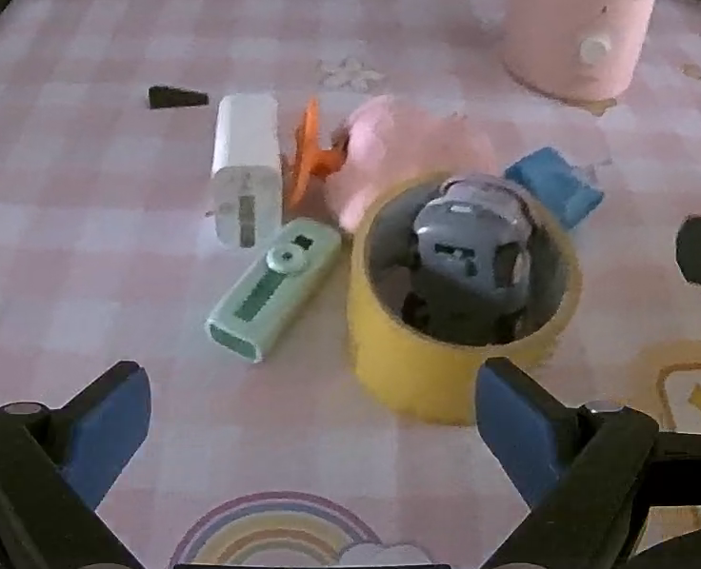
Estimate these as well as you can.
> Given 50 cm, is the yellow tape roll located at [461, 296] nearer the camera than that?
Yes.
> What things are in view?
In view are a toy car, a yellow roll of tape, a white block-shaped object, a light green object, an orange piece, something fluffy and pink, a small blue item, part of a pink container and two gripper fingers on a checked cloth.
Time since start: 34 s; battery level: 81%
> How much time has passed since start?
34 seconds have passed since the start.
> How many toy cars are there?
There is one toy car.
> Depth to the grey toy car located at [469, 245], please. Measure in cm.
23.6 cm.
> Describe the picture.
A gripper reaches over a pink and white checked surface where a grey toy car sits inside a yellow tape roll, with several small colourful objects around it.
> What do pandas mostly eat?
Pandas mostly eat bamboo.
